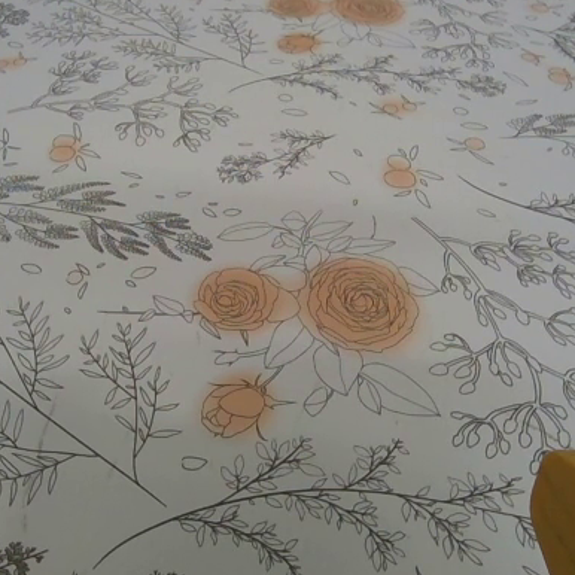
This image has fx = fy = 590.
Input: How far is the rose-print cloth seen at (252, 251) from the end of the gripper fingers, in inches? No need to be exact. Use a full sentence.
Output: The gap from the gripper tips to the rose-print cloth seen at (252, 251) is around 5 inches.
